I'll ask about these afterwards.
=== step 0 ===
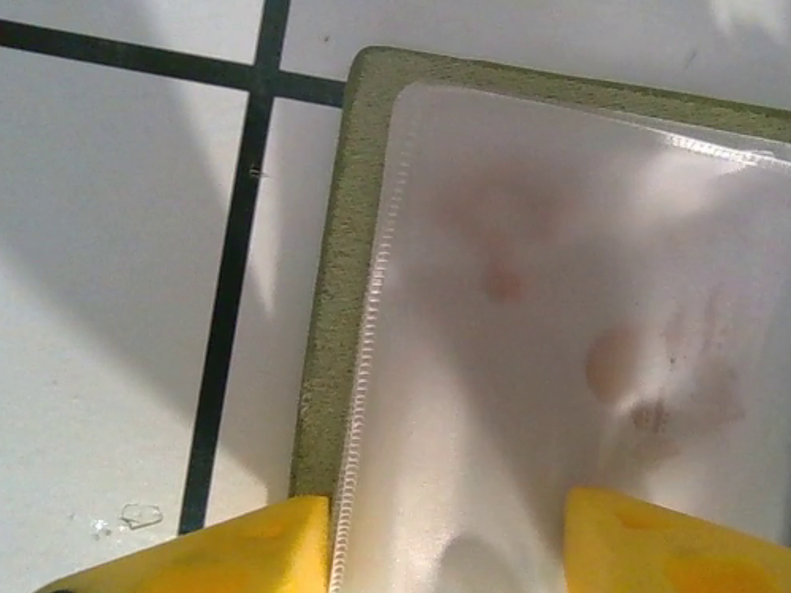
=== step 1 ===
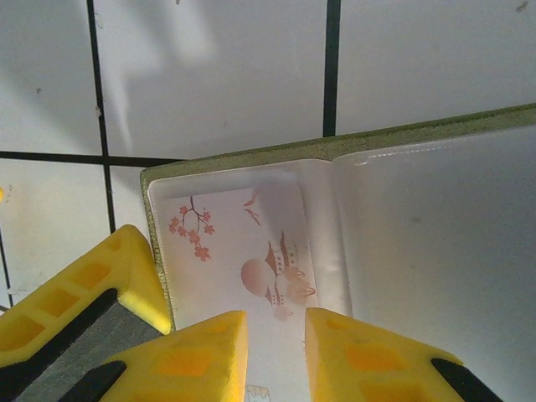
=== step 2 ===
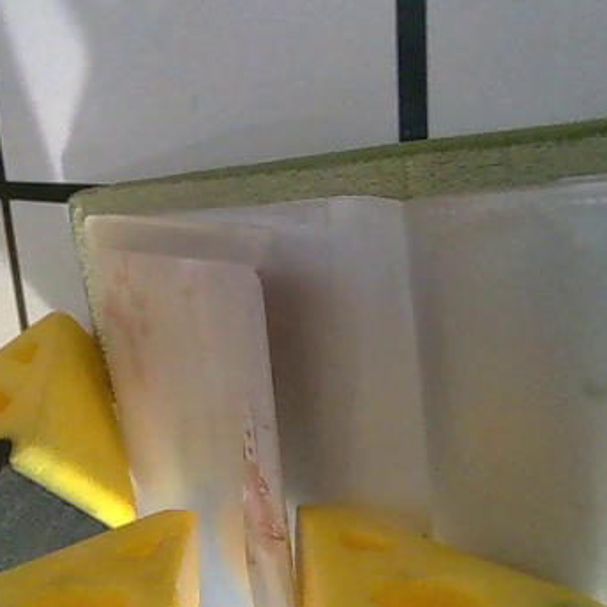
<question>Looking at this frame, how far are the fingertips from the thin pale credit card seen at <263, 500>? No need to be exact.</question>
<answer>8 mm.</answer>
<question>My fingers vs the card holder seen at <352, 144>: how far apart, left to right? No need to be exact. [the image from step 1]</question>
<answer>Right 22 mm.</answer>
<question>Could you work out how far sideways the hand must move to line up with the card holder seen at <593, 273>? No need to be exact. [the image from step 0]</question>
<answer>Right 21 mm.</answer>
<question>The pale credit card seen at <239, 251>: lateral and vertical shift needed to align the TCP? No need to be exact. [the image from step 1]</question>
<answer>Left 12 mm / up 10 mm.</answer>
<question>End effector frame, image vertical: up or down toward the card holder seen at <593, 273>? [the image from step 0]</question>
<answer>Up.</answer>
